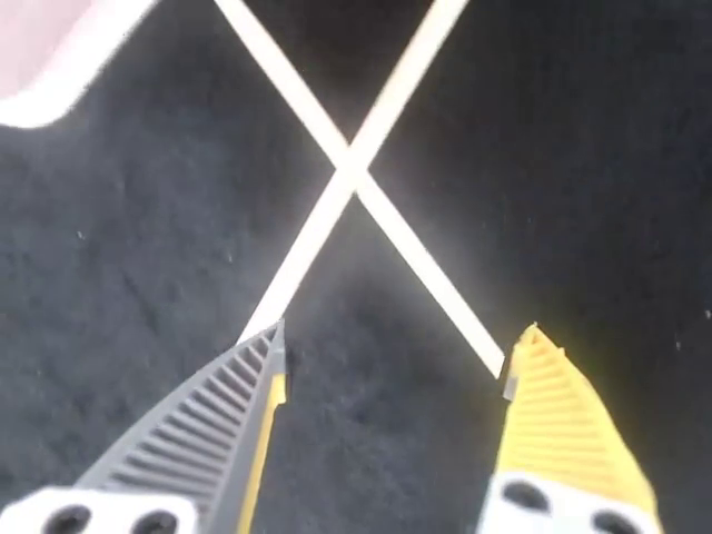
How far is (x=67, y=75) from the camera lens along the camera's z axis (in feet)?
0.436

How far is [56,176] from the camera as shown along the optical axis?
0.140 m

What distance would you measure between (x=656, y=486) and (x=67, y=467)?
0.195m

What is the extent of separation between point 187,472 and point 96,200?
9.0cm

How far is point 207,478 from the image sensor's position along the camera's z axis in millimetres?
80

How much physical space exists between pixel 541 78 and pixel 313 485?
142 millimetres

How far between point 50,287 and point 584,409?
142mm

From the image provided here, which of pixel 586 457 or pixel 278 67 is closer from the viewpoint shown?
pixel 586 457

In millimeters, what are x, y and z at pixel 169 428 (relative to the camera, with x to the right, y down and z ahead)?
(-31, 30, 90)

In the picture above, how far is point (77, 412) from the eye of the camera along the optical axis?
15.9 cm

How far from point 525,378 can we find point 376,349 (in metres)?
0.055

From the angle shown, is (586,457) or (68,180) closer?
(586,457)

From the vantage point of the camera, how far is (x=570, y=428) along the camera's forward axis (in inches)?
3.58

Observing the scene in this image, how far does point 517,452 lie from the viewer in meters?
0.087

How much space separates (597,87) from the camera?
13.7 centimetres

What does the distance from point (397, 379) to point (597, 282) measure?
66 millimetres

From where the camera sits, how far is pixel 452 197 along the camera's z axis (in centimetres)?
14.2

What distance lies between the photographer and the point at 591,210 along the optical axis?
0.145m

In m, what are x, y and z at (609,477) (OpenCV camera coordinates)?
(0.041, 0.034, 0.079)

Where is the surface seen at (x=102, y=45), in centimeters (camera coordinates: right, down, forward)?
(-6.2, -5.6, 13.1)
